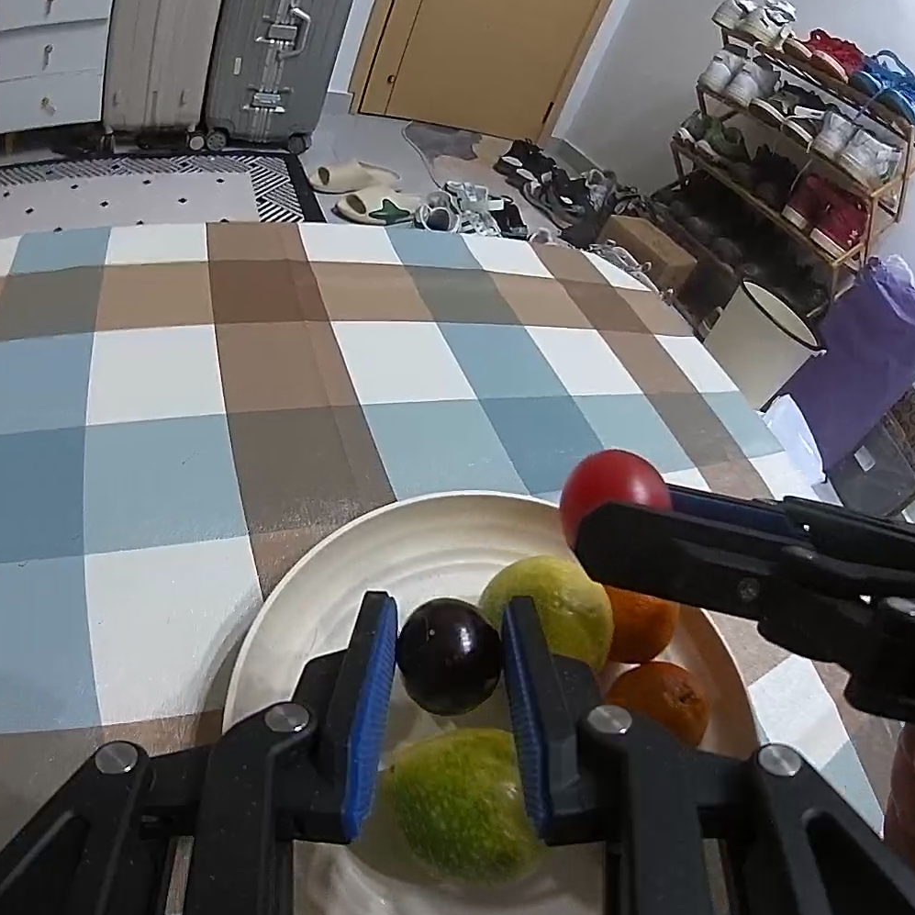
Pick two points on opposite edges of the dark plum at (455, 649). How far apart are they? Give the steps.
Physical size ≈ 2.4 cm
Opposite edges: (409, 696), (486, 619)
Apparent size = √((486 - 409)² + (696 - 619)²) = 109 px
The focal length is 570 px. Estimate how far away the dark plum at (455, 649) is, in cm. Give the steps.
Distance from the camera = focal length · physical size / apparent size = 570 · 2.4 / 109 = 12.6 cm
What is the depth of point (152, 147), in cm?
147.7
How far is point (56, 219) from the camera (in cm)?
111.4
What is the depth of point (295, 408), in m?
0.286
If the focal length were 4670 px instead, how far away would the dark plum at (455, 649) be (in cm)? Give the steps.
Distance from the camera = focal length · physical size / apparent size = 4670 · 2.4 / 109 = 102.8 cm
